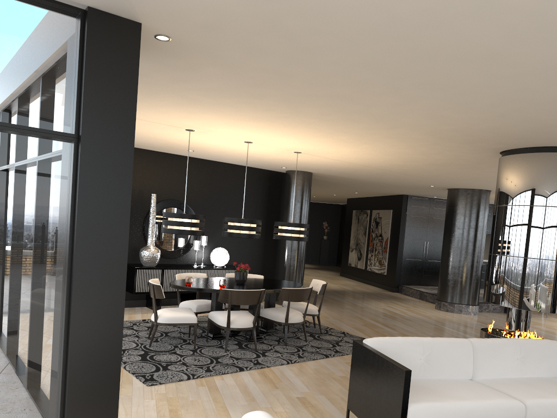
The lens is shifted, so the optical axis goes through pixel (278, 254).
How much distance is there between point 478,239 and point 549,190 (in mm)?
5292

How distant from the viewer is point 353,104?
13.8ft

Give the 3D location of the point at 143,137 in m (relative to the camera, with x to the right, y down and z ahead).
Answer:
(-1.97, -1.71, 7.02)

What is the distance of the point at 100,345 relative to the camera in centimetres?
283

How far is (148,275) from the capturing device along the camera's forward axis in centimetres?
784

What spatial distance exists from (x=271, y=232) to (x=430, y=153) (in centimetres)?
439

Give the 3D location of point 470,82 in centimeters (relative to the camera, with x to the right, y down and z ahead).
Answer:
(134, -121, 337)

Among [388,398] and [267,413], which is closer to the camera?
[267,413]

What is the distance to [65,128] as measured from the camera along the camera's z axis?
8.88 feet

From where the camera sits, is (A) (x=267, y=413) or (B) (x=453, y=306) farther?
(B) (x=453, y=306)

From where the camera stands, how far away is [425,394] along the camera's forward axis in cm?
345

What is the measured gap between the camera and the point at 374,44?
2821 mm

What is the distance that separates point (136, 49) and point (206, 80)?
1.10 metres

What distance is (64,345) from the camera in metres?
2.77

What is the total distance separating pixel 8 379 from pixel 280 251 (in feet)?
24.2

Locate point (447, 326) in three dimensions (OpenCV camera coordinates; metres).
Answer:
(3.14, 1.33, 8.91)

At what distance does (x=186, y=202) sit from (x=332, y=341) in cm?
379

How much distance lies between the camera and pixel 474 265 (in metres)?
10.4

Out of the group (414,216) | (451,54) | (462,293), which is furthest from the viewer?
(414,216)

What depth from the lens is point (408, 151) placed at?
20.8 feet

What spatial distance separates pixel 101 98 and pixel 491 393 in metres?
3.33

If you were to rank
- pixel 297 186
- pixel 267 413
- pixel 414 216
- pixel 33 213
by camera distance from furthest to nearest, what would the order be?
1. pixel 414 216
2. pixel 297 186
3. pixel 33 213
4. pixel 267 413

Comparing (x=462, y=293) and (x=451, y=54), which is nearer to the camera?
(x=451, y=54)
